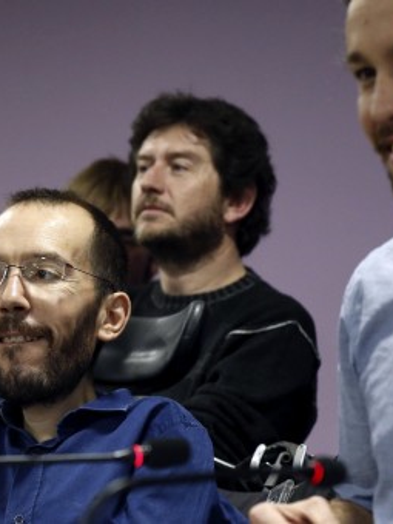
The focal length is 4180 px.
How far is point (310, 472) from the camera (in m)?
3.55
